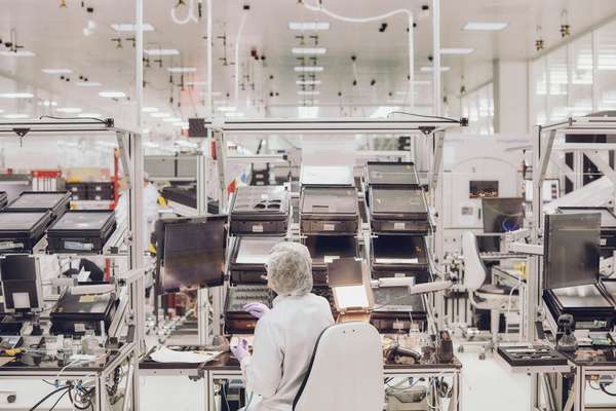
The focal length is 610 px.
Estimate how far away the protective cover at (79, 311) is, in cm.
335.4
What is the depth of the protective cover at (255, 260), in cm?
357.4
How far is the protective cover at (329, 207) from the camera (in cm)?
359.0
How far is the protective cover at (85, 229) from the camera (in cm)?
340.8
